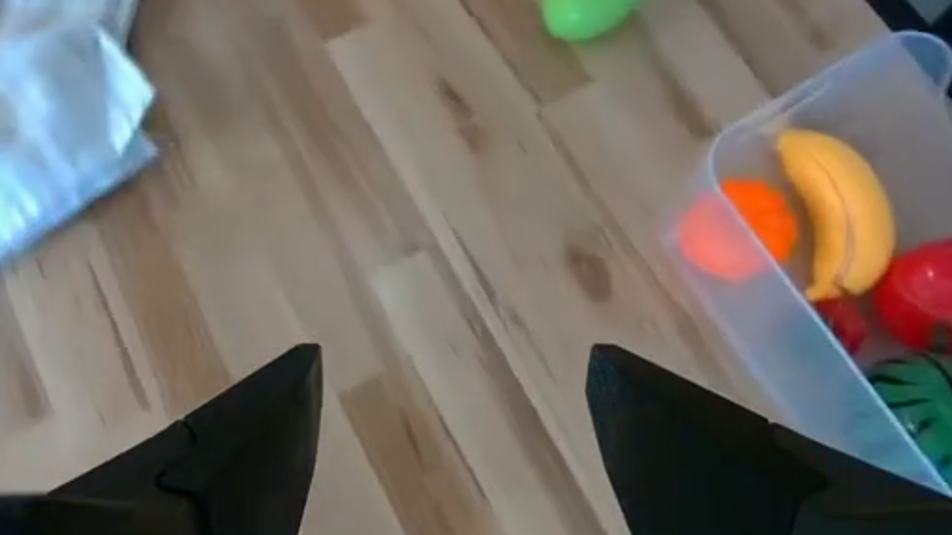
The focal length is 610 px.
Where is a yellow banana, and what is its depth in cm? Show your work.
Pixel: (830, 173)
Endpoints: (826, 136), (857, 292)
Span in pixels = sqrt((857 - 826)^2 + (292 - 136)^2) = 159 px
Real span: about 8.4 cm
Depth = focal length * real span / span in pixels = 610 * 8.4 / 159 = 32.2 cm
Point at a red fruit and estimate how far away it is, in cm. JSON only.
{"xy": [840, 310], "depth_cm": 30.8}
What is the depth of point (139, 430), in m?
0.310
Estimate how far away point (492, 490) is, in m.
0.304
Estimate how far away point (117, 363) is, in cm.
31.8
